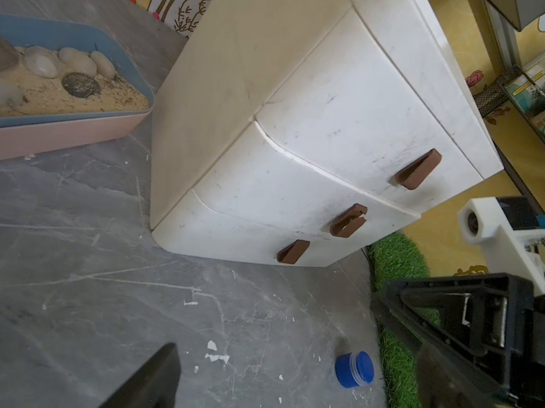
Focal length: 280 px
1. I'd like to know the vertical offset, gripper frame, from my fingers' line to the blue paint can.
You need 215 mm down.
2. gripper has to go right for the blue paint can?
Yes
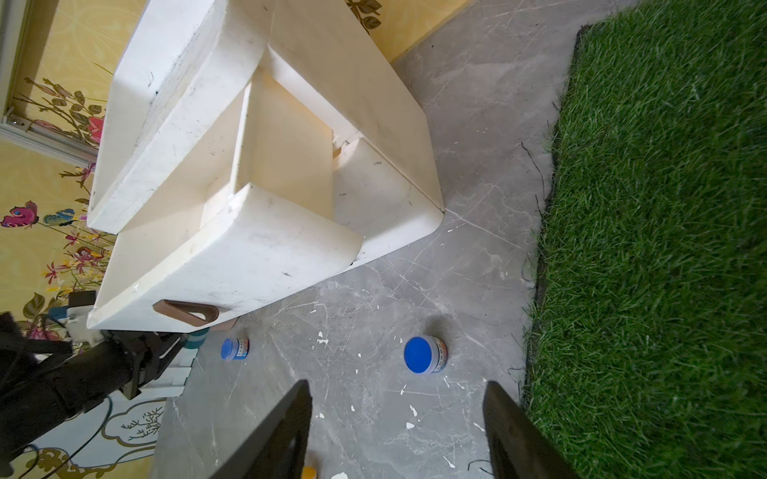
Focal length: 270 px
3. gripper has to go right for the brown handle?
No
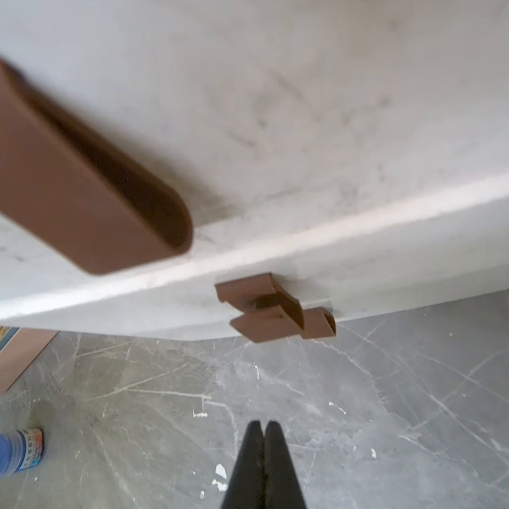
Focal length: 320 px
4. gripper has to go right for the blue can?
No
